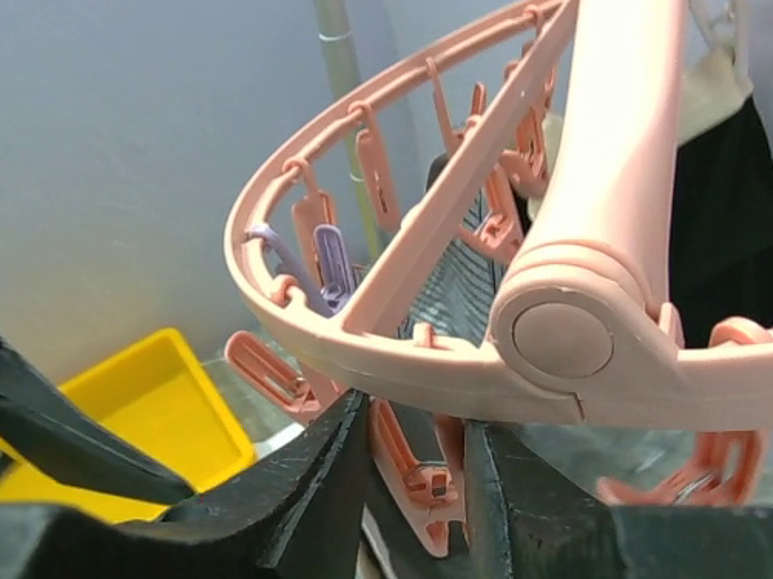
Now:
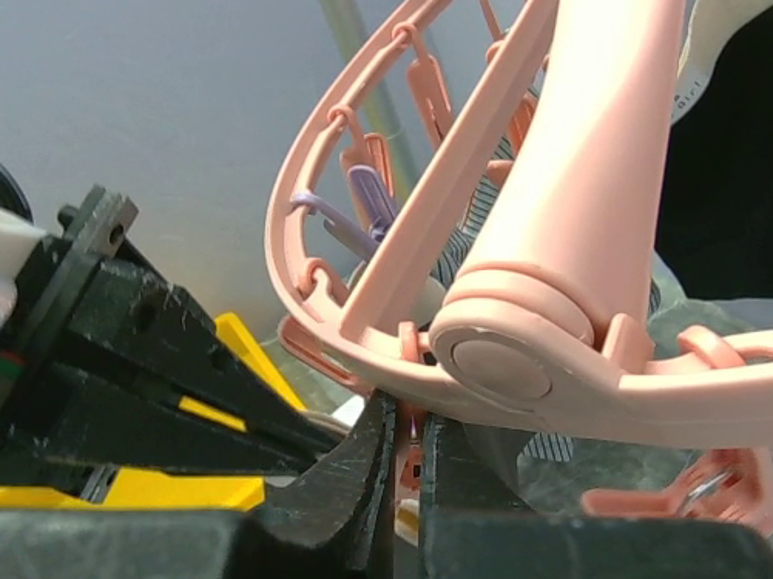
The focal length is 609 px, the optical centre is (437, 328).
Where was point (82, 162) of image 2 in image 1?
[47, 157]
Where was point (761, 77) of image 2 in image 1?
[704, 176]
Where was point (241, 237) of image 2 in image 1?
[195, 254]
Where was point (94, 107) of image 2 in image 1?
[71, 105]
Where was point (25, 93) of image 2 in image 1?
[1, 80]
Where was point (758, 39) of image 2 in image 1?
[705, 144]
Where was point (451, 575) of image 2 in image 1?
on the gripper
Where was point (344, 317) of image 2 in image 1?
moved
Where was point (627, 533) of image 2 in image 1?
on the gripper
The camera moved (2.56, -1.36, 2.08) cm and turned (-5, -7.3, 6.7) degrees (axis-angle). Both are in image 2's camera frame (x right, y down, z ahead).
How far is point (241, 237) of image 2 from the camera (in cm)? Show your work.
Same point in image 1: (195, 254)
Lens distortion: small
With the camera's turn undone = (195, 254) rotated by (5, 7.3, -6.7) degrees = (269, 227)
Shift in x = 269 - 241 = 28 px
Pixels from centre = 269 - 437 = -168 px
Depth = (focal length · move right - pixels from centre · move ahead) / shift = (609 · 2.56 - (-168) · 2.08) / 28 = (1559.04 - (-349.44)) / 28 = 1908.48 / 28 = 68.2 cm
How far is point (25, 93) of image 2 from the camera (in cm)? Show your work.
Same point in image 1: (1, 80)
Lens distortion: small
With the camera's turn undone = (1, 80) rotated by (5, 7.3, -6.7) degrees = (70, 86)
Shift in x = 70 - 25 = 45 px
Pixels from centre = 70 - 437 = -367 px
Depth = (focal length · move right - pixels from centre · move ahead) / shift = (609 · 2.56 - (-367) · 2.08) / 45 = (1559.04 - (-763.36)) / 45 = 2322.4 / 45 = 51.6 cm
